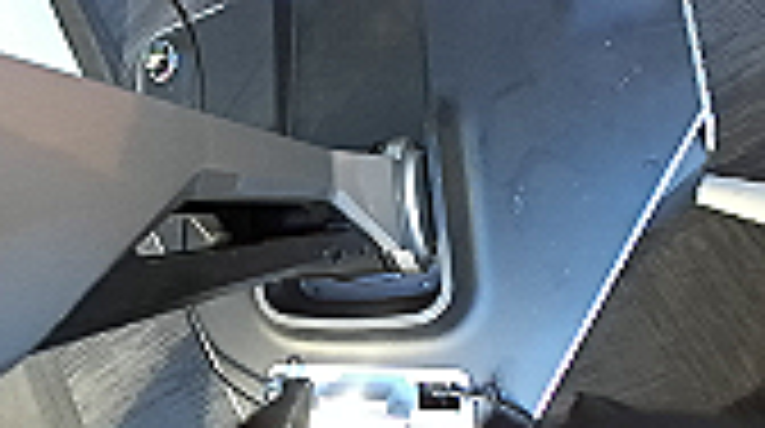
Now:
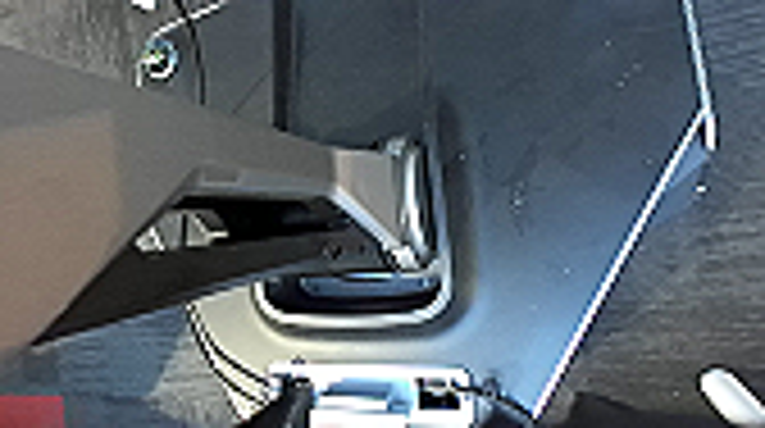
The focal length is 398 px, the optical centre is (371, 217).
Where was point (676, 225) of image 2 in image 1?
hidden
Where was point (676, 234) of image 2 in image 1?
hidden
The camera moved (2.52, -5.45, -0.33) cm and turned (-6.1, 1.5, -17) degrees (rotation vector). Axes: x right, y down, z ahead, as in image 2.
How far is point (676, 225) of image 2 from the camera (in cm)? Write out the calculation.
In image 1: hidden, so can't triangulate
Depth ≈ 55.4 cm
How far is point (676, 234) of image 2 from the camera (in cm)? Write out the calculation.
In image 1: hidden, so can't triangulate
Depth ≈ 55.4 cm
